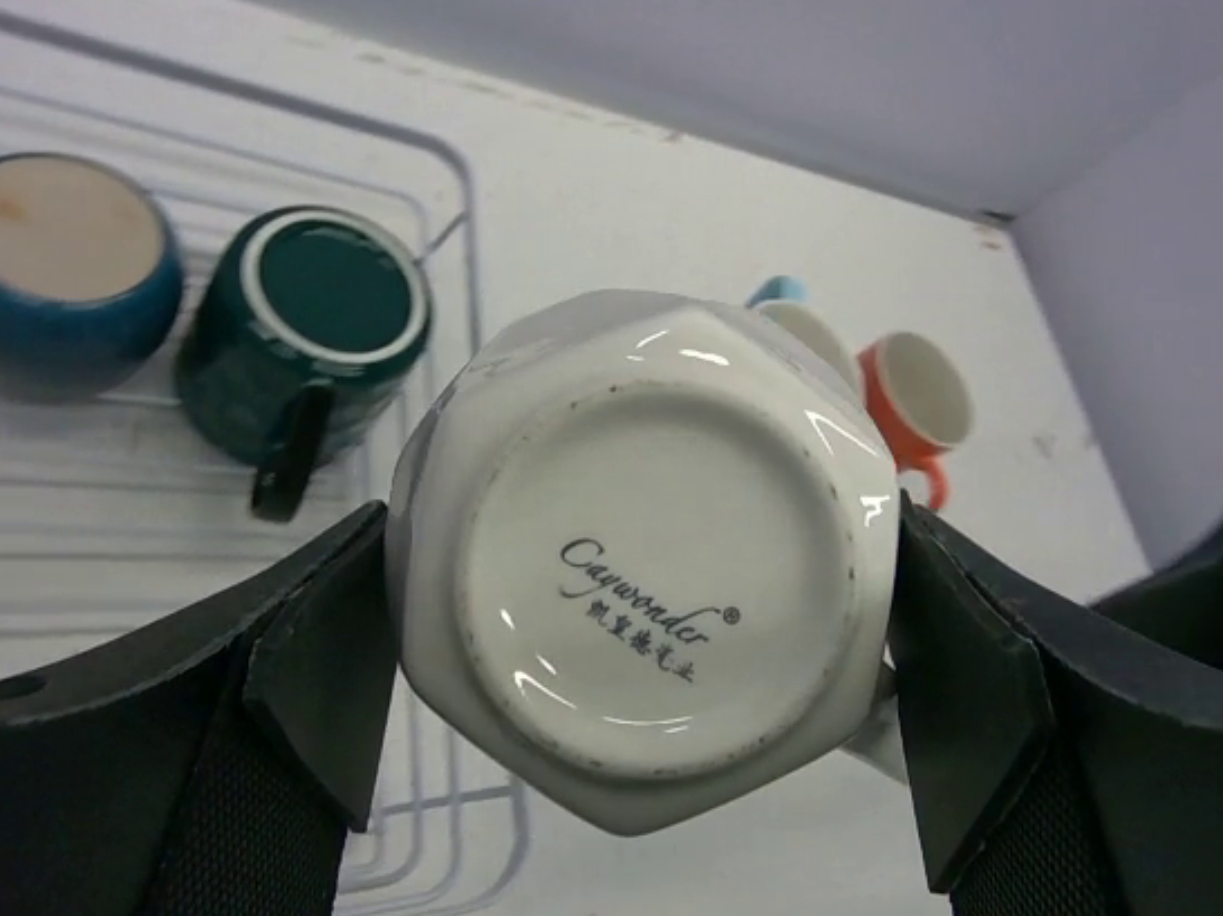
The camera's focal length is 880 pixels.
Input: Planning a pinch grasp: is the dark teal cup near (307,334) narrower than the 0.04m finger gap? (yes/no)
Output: no
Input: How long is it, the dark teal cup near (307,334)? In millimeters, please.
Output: 115mm
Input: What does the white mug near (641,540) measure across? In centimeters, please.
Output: 6.4cm
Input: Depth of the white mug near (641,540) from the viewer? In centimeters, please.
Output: 10.4cm
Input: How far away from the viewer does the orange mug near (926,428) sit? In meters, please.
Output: 0.566m
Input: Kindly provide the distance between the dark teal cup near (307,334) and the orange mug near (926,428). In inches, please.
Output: 15.2in
